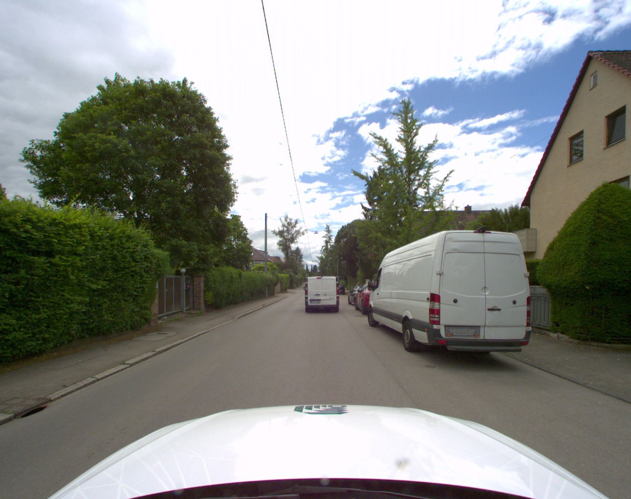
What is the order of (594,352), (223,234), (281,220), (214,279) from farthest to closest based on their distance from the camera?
(281,220), (223,234), (214,279), (594,352)

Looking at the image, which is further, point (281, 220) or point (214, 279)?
point (281, 220)

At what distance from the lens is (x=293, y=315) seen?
49.7 feet

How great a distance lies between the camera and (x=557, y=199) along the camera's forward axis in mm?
17115

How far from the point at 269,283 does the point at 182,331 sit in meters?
25.5

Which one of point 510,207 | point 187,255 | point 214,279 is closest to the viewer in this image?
point 187,255

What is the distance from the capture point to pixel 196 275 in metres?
15.8

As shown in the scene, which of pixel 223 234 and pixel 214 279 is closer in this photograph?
pixel 214 279

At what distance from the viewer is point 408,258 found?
7881 mm

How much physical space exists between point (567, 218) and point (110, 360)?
37.1 ft

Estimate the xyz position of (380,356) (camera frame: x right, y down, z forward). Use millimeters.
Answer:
(1363, 2231, 6576)

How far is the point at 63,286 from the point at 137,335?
3.08m

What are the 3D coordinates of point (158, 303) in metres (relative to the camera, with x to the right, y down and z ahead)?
(-6.21, 2.12, 12.57)

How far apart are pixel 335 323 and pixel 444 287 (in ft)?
21.3

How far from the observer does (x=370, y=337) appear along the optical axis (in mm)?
8827

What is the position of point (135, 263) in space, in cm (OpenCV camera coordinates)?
(-519, 42, 929)

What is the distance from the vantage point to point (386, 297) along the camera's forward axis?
946 cm

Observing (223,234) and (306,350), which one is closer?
(306,350)

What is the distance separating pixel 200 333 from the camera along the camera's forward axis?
10411mm

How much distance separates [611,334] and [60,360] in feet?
40.1

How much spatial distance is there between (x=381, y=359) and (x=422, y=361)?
812 millimetres

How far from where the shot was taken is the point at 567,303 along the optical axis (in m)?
8.03

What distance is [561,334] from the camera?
8.07 metres
